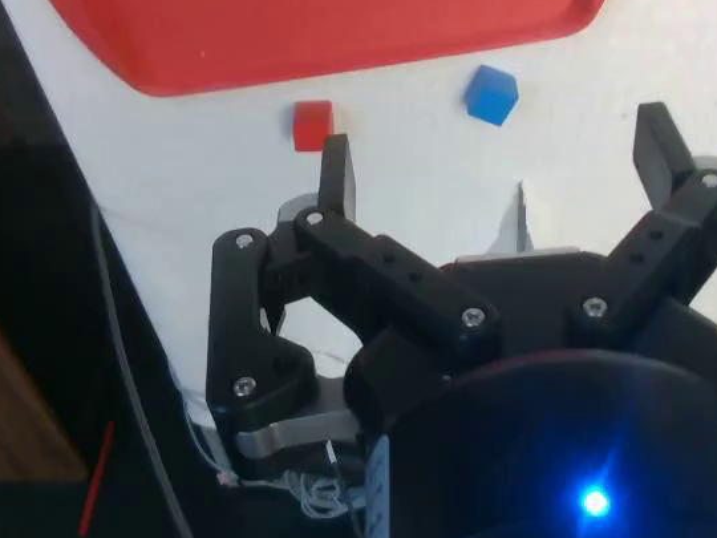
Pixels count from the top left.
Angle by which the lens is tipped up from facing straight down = 48°
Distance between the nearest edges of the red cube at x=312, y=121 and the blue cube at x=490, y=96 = 0.10 meters
